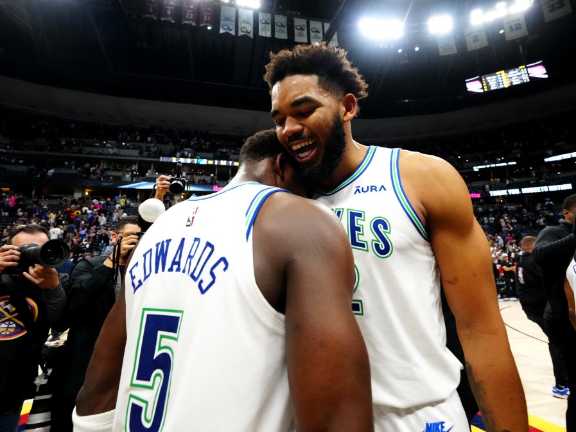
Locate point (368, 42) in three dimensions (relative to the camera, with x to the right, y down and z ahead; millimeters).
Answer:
(5017, -10747, 20053)

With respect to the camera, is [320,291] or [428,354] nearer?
[320,291]

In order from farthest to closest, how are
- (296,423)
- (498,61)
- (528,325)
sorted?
(498,61), (528,325), (296,423)

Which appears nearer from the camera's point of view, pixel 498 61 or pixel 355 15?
pixel 355 15

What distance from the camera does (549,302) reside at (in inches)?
127

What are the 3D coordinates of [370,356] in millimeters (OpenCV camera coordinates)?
(302, 513, 1179)

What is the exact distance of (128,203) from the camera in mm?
22864

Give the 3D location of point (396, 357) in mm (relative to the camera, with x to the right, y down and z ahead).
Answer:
(387, 504, 1154)

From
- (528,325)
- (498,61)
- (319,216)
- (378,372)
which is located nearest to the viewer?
(319,216)

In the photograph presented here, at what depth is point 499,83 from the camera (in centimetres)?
2252

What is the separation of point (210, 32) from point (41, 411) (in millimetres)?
21325

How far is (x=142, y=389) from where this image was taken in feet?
2.98

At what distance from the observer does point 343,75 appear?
1.59 m

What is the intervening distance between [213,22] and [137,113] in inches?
524

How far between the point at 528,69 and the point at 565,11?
8.74 metres

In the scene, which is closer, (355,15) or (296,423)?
(296,423)

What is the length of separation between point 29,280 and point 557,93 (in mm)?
31554

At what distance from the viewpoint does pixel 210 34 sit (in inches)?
780

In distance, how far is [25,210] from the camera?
65.6 ft

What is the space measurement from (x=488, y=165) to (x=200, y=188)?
78.5 feet

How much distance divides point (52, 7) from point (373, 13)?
694 inches

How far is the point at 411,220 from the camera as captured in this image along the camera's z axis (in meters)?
1.27

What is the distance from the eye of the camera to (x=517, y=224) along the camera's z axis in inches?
903
